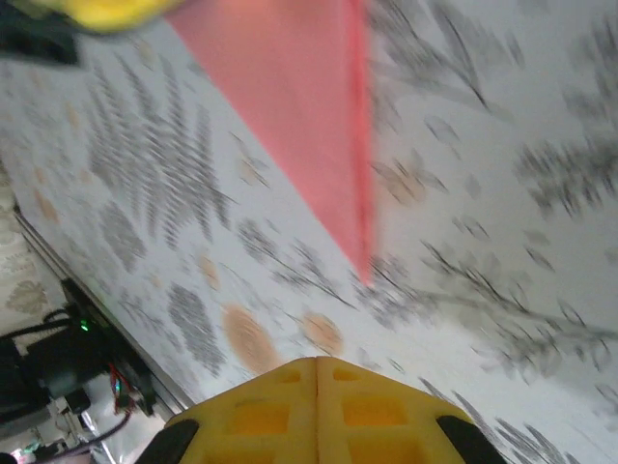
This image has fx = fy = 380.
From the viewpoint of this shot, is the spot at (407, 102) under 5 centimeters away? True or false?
false
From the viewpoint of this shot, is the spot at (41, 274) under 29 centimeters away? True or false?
false
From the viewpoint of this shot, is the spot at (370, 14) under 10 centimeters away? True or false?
true
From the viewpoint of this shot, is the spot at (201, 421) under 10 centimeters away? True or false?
true
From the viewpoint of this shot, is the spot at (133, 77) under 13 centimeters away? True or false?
false
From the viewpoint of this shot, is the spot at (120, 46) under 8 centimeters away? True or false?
false
